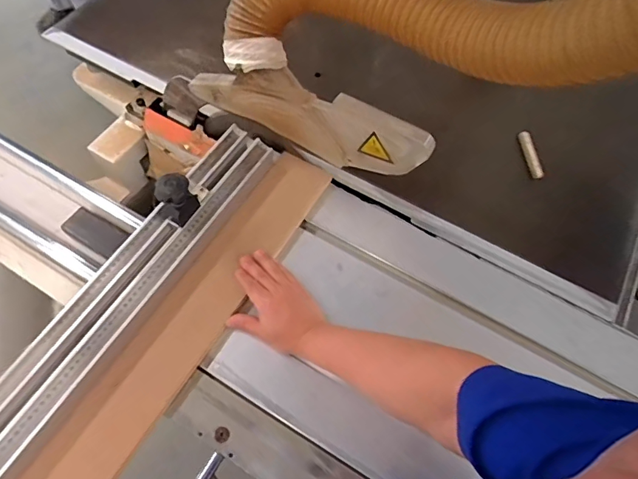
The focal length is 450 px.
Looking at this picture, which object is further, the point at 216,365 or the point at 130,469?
the point at 130,469

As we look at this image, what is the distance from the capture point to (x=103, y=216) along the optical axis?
2.863ft

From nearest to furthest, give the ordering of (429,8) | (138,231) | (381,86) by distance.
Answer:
(429,8)
(138,231)
(381,86)

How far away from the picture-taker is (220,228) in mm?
724

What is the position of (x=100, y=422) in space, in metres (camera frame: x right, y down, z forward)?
(-0.286, 0.239, 0.592)

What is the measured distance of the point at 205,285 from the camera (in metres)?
0.679

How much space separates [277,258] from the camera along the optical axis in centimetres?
72.2

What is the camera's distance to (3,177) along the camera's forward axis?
36.92 inches

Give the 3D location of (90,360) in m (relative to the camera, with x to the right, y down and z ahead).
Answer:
(-0.304, 0.161, 0.599)

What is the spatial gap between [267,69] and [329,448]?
0.535 meters

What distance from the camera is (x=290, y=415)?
62.1 cm

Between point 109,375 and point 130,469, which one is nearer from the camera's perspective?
point 109,375

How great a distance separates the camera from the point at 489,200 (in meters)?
0.877

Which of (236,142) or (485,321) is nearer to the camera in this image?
(485,321)

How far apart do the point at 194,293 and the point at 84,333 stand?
0.153m

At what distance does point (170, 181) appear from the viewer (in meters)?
0.638

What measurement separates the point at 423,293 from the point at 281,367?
249 millimetres

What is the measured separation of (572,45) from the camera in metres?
0.415

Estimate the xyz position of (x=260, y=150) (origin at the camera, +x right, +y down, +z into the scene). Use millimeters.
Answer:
(-101, -153, 775)

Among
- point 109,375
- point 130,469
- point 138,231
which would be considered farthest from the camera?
point 130,469

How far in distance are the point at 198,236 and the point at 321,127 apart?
25.1 centimetres

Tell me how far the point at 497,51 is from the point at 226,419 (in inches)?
22.24

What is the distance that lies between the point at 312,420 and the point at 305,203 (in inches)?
13.76
